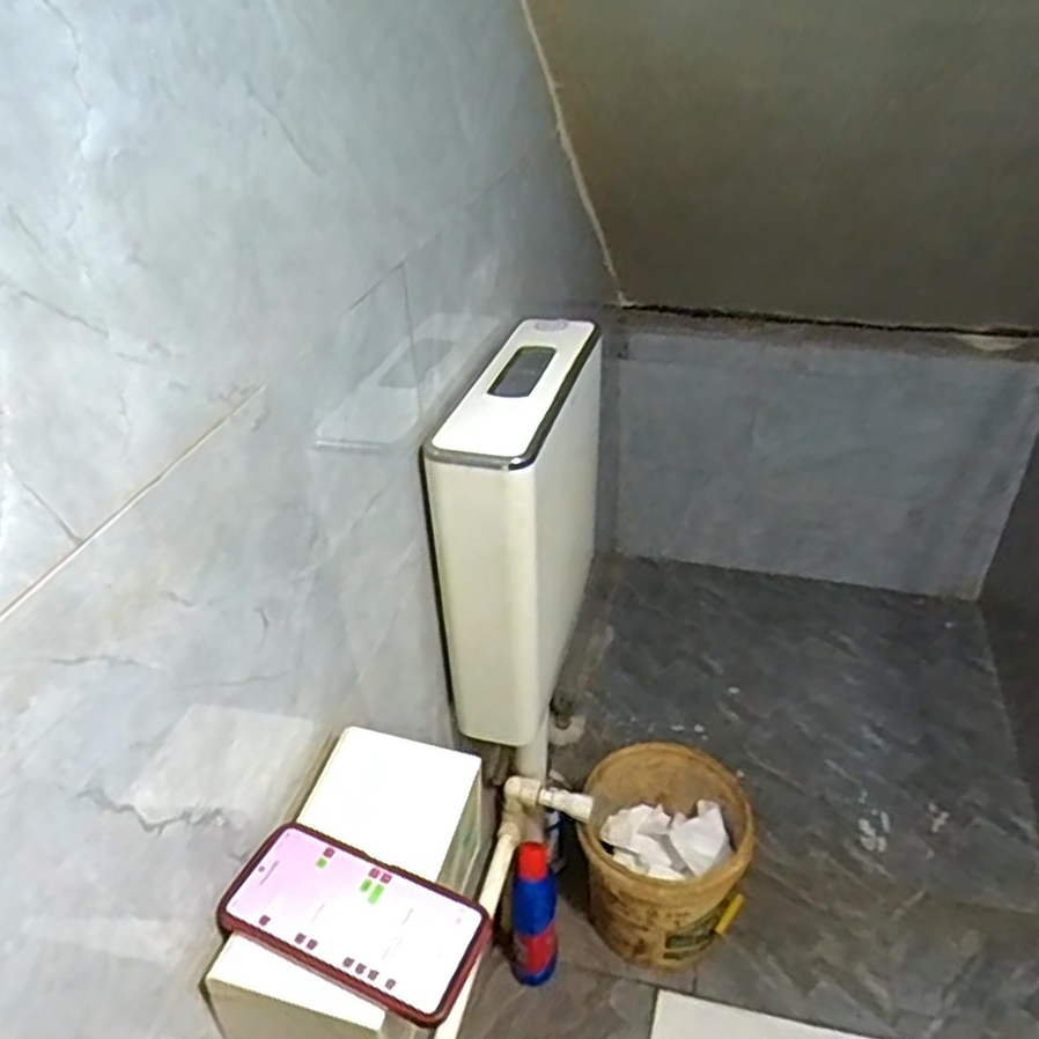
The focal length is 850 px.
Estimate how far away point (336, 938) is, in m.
0.54
